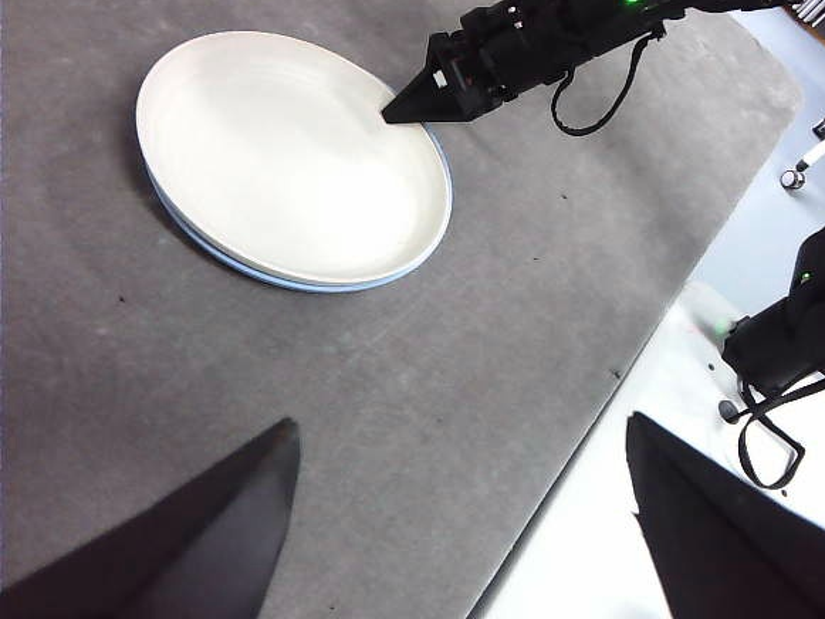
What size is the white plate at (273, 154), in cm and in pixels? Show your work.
Real span ≈ 20.3 cm
Opposite edges: (145, 80), (434, 246)
Span in the image = √((434 − 145)² + (246 − 80)²) = 333 px
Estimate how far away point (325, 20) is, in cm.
54.0
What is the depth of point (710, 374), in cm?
52.4
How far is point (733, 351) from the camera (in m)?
0.53
